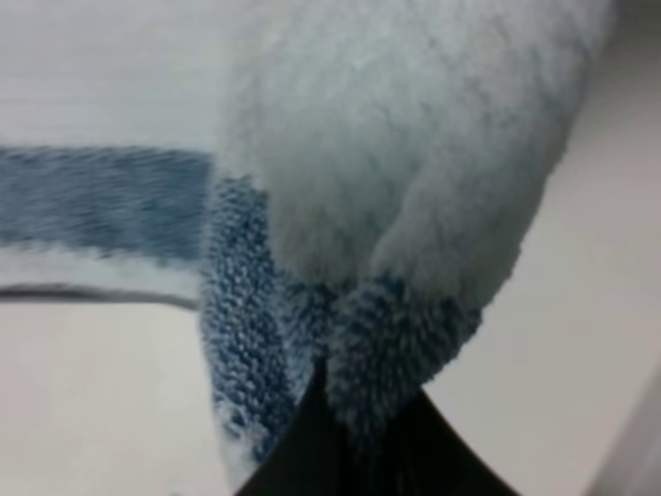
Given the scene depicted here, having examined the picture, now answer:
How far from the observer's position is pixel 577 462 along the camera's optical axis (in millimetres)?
263

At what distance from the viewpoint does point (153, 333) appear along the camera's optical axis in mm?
273

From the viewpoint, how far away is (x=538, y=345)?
0.252m

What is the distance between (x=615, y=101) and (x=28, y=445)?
29.2cm

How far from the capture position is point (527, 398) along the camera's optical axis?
0.851ft

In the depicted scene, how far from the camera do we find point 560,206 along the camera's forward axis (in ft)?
0.771

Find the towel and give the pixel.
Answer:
(413,186)

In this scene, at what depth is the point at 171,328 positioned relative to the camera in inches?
10.66

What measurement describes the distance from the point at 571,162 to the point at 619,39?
0.043m

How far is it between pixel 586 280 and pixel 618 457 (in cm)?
7.8

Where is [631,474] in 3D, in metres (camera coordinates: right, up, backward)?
(0.123, -0.094, -0.260)

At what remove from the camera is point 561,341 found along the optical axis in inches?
9.85

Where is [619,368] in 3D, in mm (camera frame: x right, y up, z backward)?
(113, -48, -249)

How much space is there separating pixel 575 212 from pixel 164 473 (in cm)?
21.4

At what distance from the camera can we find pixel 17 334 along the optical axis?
0.286 meters
